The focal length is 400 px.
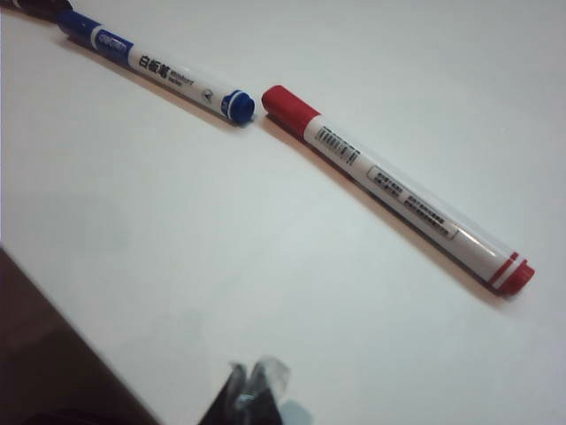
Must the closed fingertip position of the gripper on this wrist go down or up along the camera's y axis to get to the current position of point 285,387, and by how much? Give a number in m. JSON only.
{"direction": "down", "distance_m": 0.023}

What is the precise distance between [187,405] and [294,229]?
7.9 centimetres

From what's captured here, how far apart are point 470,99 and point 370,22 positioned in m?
0.091

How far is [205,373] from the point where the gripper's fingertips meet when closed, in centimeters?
5.3

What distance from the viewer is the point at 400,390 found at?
13.9 cm

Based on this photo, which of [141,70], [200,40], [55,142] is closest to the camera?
[55,142]

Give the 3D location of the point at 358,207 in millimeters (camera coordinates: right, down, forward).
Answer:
(32, -2, 183)

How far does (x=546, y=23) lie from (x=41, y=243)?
330 millimetres

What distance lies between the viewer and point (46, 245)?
0.170 metres

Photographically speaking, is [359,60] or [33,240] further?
[359,60]

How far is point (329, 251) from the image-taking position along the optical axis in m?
0.170

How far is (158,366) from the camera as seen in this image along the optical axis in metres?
0.142

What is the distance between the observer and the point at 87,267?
16.4 cm

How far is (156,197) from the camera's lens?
185 millimetres

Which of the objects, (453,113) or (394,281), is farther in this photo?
(453,113)

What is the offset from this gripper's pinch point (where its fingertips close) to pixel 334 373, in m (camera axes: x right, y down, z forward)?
(0.025, 0.020, 0.046)

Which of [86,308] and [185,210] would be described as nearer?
[86,308]

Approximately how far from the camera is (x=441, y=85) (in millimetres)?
234

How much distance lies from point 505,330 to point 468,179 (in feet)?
0.241

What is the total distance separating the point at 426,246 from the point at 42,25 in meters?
0.278

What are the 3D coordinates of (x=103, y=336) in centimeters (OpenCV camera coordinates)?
(-6.8, 4.6, 14.8)

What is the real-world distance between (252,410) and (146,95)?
195mm

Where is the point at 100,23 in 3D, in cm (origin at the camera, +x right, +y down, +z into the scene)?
(-12.5, -12.4, 26.8)

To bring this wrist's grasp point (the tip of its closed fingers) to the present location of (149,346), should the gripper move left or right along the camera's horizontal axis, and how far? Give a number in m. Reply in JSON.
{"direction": "left", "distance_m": 0.041}

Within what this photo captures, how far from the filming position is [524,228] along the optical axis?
0.177 m

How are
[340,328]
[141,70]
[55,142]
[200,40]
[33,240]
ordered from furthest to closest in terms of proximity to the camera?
1. [200,40]
2. [141,70]
3. [55,142]
4. [33,240]
5. [340,328]

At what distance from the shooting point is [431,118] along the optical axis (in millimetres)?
218
